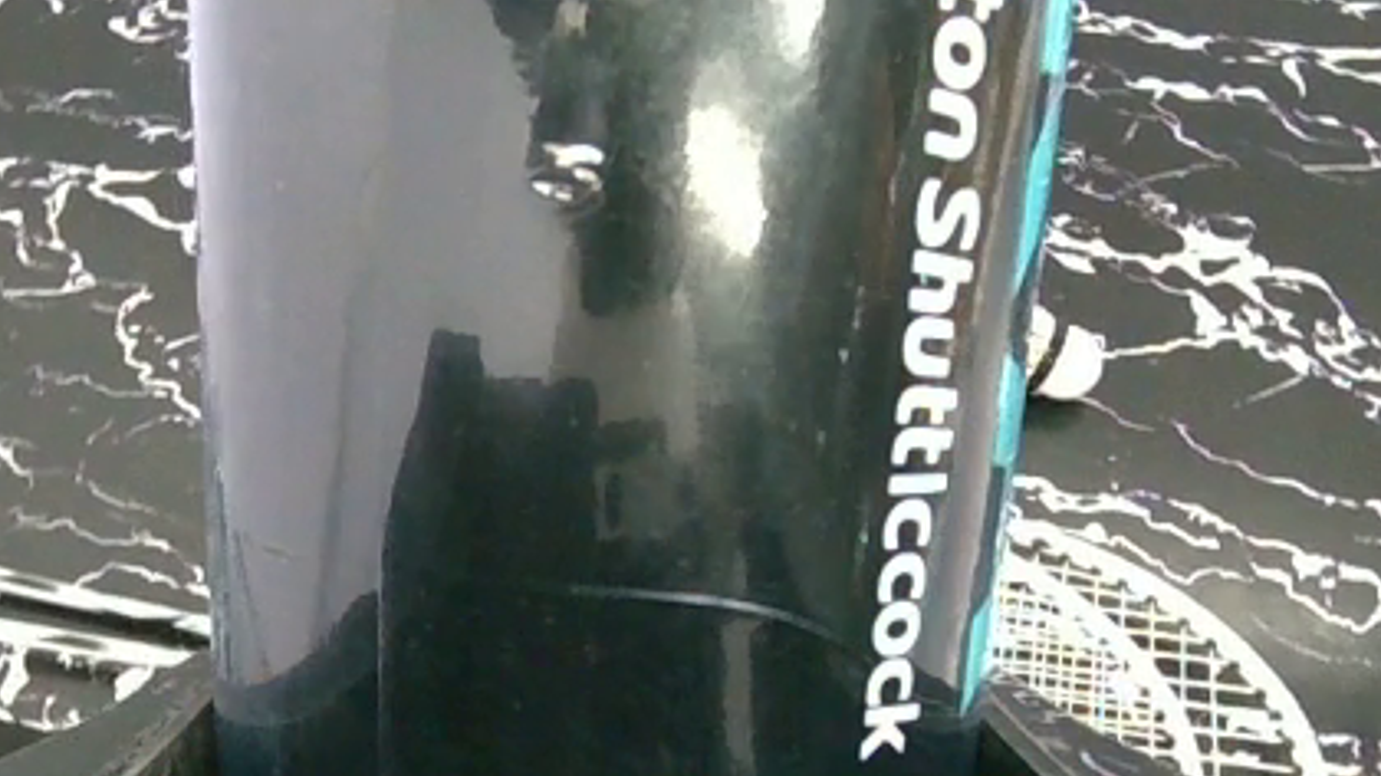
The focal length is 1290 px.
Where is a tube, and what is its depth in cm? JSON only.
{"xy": [629, 31], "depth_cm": 7.2}
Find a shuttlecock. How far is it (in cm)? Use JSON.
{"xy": [1070, 353], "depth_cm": 45.9}
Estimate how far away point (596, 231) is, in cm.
7.5
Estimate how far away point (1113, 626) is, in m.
0.423
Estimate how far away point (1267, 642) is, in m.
0.417
